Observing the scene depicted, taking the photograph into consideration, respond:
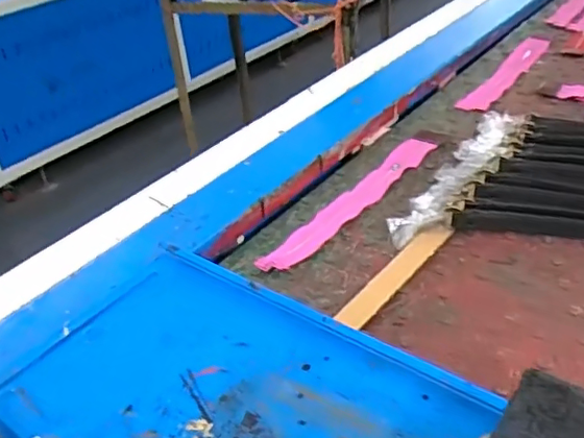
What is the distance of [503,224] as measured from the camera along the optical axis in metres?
0.53

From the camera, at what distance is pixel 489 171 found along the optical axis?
58.5cm

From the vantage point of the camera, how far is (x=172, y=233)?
0.54 m

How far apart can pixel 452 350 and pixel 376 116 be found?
377 mm

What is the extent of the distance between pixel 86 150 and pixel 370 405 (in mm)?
2476

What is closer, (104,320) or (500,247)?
(104,320)

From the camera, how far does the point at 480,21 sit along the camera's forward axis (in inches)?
39.48

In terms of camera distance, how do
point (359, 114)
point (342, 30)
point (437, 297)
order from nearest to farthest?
point (437, 297) → point (359, 114) → point (342, 30)

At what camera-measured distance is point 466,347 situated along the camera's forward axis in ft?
1.41

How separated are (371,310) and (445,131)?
0.32 meters

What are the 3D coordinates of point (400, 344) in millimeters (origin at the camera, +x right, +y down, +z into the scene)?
(79, 92, 434)

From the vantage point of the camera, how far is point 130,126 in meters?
2.75

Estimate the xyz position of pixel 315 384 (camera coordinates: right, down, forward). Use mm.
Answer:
(15, 108, 389)

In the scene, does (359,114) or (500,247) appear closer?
(500,247)

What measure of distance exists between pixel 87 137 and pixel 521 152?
238.0cm

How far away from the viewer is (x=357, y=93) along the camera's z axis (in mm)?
781

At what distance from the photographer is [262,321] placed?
1.439ft

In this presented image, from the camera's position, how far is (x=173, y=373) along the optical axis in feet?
1.32

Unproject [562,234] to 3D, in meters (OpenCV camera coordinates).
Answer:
(0.239, 0.013, 0.527)

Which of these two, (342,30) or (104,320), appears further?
(342,30)

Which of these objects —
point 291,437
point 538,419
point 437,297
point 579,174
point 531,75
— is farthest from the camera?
point 531,75

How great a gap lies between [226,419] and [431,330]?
169mm

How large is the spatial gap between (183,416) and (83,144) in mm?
2478
